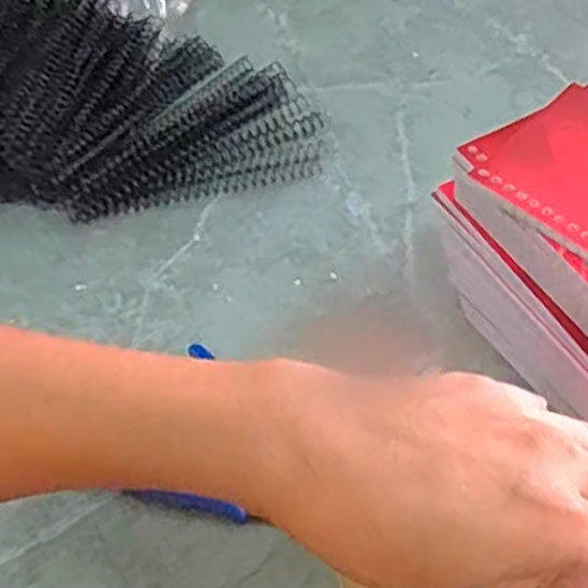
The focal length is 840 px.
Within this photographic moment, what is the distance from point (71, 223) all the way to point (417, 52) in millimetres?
276

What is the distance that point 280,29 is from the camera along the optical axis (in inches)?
25.23

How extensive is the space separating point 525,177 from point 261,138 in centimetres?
25.8

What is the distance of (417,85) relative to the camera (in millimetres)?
593

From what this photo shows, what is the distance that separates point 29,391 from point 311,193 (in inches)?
12.52

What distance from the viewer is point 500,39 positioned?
0.62 m

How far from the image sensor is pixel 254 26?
2.098 feet

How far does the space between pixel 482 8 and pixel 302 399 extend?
19.86 inches

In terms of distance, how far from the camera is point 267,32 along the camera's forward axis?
2.090 ft

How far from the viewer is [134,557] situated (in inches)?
16.23

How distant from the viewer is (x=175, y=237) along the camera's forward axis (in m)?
0.53

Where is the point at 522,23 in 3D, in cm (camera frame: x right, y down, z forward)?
(17.6, -20.9, 62.8)

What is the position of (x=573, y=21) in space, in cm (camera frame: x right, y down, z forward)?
(21.5, -21.0, 62.3)

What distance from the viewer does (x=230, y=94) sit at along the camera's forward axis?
0.58 m

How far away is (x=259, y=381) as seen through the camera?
237 mm

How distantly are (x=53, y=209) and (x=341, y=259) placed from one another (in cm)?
18.5

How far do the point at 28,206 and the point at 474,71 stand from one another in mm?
318

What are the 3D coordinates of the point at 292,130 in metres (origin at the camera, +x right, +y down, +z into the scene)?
(0.001, -0.111, 0.570)
